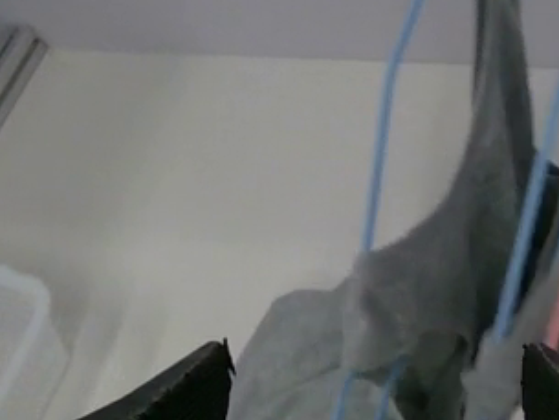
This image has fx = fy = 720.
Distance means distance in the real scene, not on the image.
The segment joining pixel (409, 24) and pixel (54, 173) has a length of 450 mm.
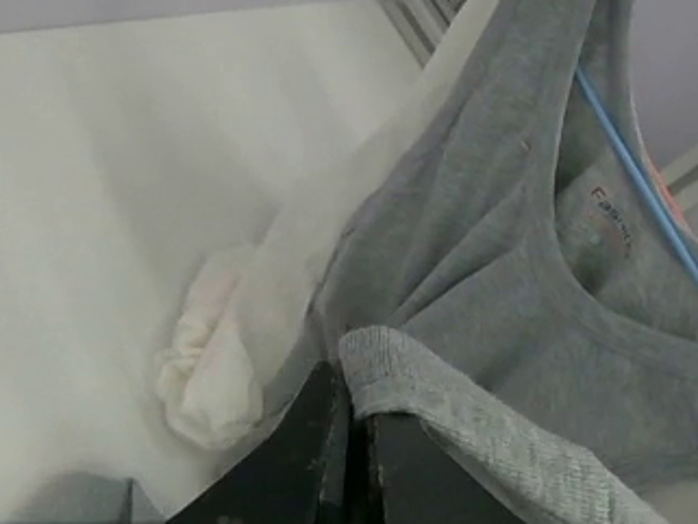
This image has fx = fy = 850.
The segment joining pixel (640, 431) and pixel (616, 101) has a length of 145 mm.
